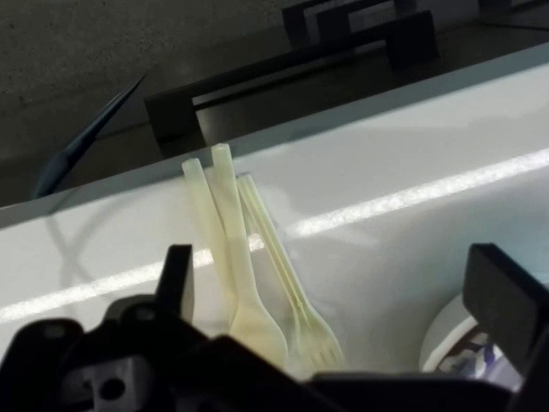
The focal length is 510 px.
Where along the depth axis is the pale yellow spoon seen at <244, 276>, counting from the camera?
282 mm.
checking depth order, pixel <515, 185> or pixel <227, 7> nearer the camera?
Pixel <515, 185>.
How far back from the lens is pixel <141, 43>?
1032 mm.
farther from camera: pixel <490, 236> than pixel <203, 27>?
No.
